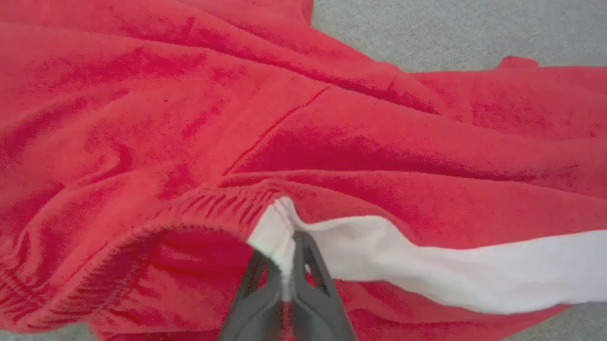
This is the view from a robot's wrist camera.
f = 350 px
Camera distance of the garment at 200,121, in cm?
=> approximately 15.9 centimetres
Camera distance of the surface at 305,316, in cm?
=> approximately 7.1 centimetres
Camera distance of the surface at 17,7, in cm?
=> approximately 17.6 centimetres
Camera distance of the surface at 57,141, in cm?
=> approximately 14.4 centimetres
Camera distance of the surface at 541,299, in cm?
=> approximately 14.2 centimetres
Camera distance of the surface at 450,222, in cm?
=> approximately 14.5 centimetres
